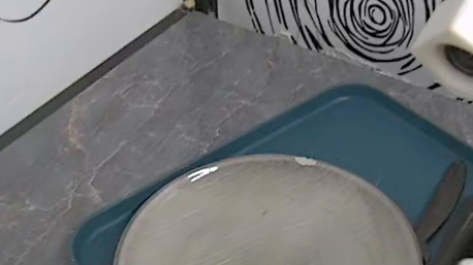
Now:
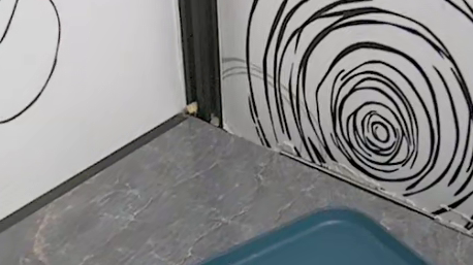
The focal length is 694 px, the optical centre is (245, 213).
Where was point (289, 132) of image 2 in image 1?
[286, 21]
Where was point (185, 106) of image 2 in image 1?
[183, 2]
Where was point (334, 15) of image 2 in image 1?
out of view
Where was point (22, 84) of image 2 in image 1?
out of view
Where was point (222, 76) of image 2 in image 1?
out of view
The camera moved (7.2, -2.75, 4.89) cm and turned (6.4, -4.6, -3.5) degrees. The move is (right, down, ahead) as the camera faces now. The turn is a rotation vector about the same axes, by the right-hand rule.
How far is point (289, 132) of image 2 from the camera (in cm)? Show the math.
In image 1: (286, 21)
Lens distortion: small, but non-square pixels can throw off triangulation
Depth by eye ≈ 73.1 cm
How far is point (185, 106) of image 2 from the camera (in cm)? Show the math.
In image 1: (183, 2)
Lens distortion: small, but non-square pixels can throw off triangulation
Depth by eye ≈ 76.5 cm
